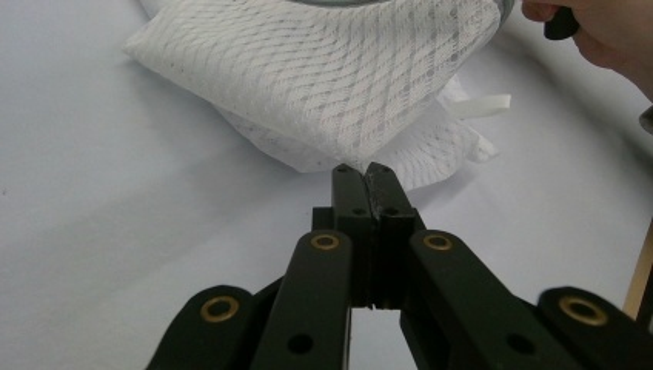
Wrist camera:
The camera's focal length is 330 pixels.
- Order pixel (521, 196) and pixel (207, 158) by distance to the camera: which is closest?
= pixel (207, 158)
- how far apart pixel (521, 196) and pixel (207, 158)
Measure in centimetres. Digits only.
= 20.7
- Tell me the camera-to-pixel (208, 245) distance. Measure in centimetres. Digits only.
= 14.2
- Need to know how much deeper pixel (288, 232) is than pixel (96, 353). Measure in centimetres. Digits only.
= 4.1
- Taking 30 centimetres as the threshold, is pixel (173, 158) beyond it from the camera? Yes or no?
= no
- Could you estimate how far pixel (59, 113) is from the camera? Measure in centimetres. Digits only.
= 14.1
